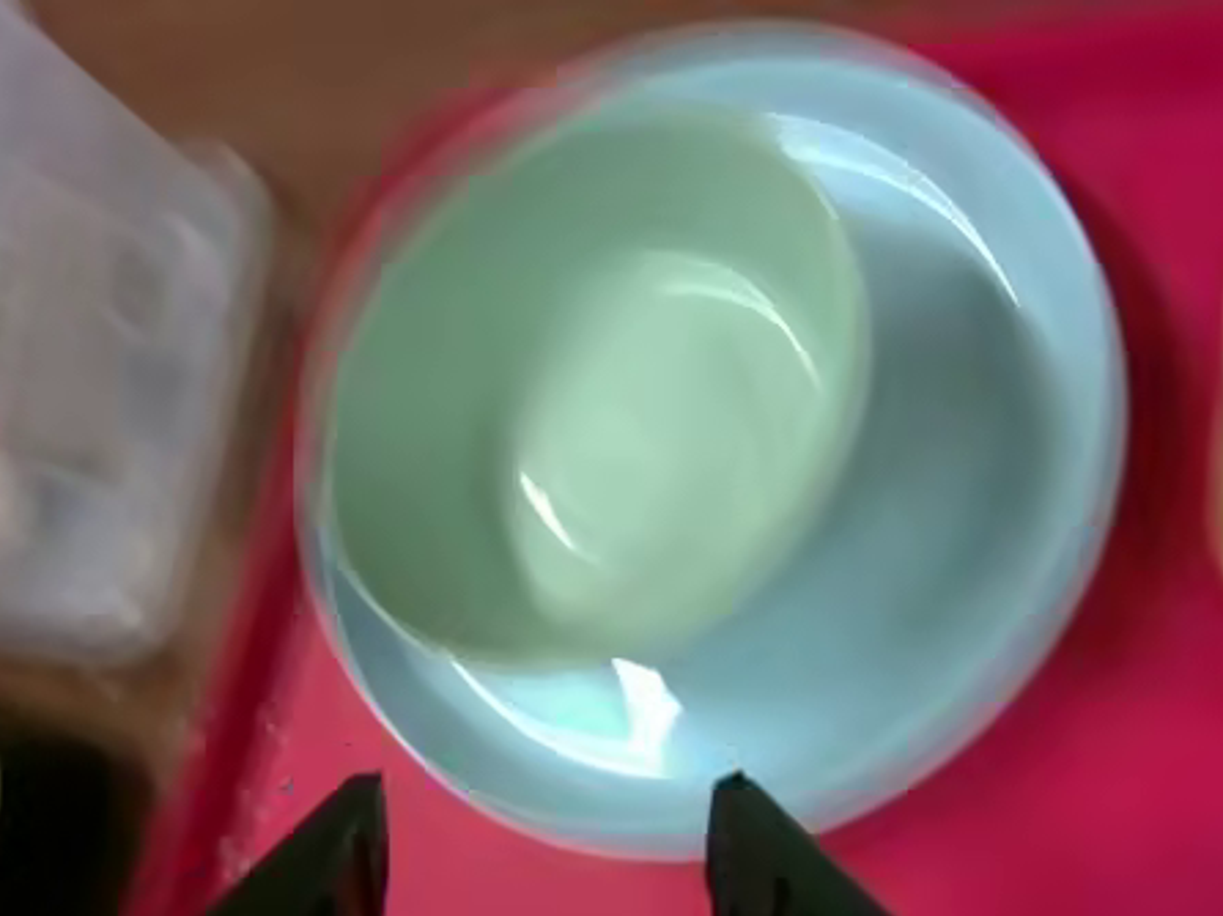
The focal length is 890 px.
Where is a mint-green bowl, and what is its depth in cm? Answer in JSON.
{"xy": [585, 385], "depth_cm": 22.5}
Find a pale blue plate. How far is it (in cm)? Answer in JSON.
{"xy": [996, 549], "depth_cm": 16.0}
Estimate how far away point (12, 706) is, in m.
0.317
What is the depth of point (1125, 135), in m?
0.186
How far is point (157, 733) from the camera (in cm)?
27.8
